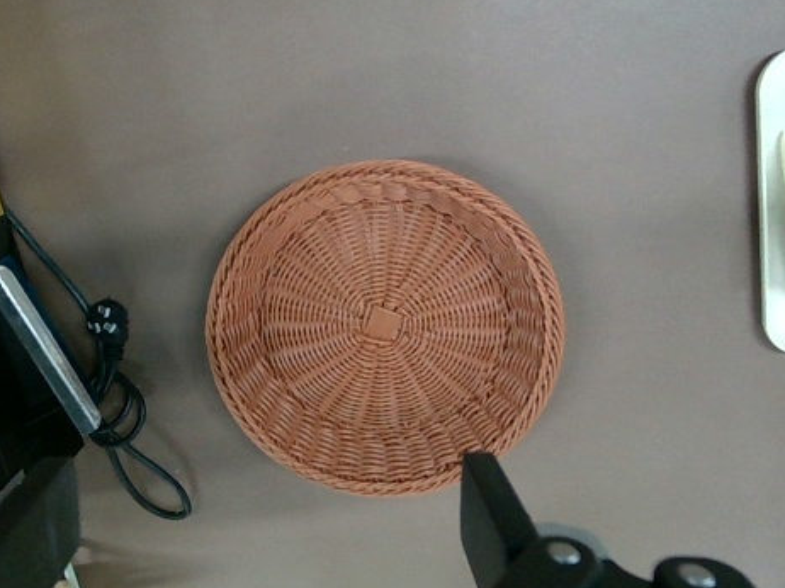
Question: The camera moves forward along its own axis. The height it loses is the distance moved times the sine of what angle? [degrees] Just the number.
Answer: 72

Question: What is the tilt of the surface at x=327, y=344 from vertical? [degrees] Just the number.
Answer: 89

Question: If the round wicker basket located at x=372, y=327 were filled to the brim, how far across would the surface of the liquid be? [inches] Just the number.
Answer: 11

